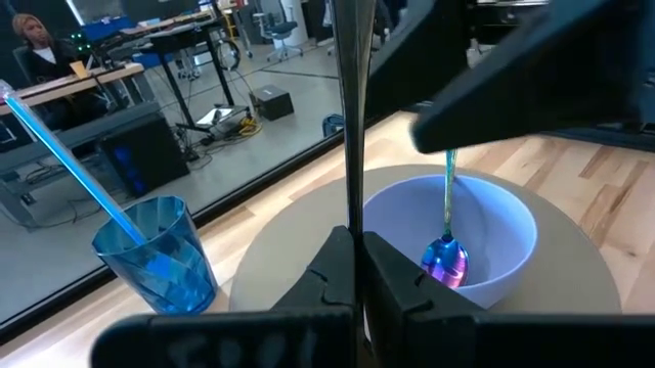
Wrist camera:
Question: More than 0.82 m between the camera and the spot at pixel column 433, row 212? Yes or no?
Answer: No.

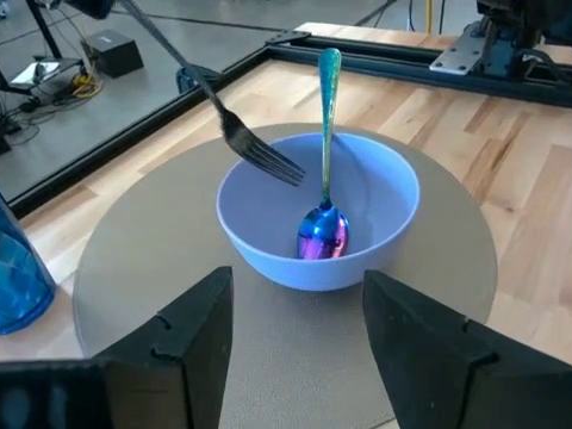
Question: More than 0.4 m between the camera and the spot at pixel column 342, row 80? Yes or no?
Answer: Yes.

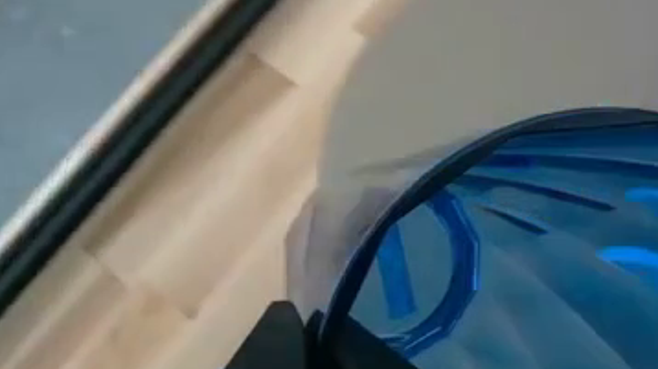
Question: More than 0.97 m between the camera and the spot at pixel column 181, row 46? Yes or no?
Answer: No.

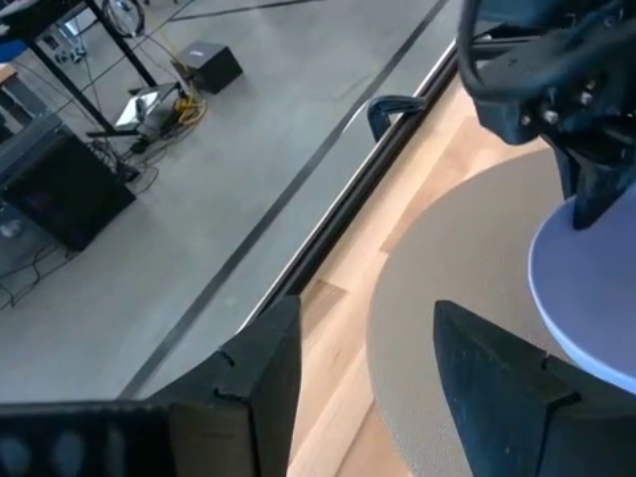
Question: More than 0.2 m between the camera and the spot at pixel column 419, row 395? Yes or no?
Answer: Yes.

